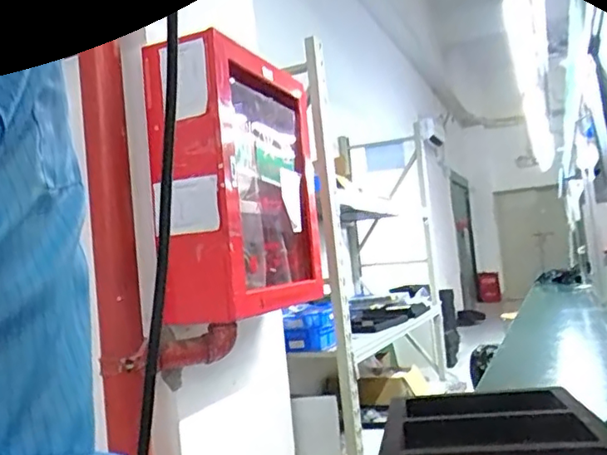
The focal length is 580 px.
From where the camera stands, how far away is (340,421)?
2.323m

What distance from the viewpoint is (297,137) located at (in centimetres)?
201.1

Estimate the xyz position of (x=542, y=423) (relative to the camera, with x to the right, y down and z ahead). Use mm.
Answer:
(258, 211, 623)

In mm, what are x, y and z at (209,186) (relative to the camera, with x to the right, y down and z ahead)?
(-249, -109, 1523)

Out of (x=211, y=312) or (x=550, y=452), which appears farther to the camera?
(x=211, y=312)

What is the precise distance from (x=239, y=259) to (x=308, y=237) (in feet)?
1.853

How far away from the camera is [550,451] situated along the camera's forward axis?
523mm

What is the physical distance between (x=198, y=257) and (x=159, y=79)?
1.587 feet

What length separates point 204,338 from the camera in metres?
1.619

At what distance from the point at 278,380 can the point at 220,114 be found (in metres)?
1.158

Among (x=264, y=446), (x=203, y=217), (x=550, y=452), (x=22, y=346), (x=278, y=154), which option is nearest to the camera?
(x=22, y=346)

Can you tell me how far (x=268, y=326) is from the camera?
2.290 m

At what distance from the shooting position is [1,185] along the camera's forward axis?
0.799ft

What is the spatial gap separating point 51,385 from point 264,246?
64.95 inches

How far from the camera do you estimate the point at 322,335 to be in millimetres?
2408

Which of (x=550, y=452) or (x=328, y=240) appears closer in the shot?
(x=550, y=452)

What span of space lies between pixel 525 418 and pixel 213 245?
3.427 feet

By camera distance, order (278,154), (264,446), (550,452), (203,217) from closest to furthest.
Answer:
(550,452) → (203,217) → (278,154) → (264,446)

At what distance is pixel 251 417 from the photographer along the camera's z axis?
7.066 feet

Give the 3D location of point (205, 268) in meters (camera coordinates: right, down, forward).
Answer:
(-0.261, 0.110, 1.542)

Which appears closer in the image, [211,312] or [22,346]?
[22,346]

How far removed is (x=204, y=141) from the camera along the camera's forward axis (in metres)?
1.535

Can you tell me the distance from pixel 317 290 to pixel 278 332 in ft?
1.438
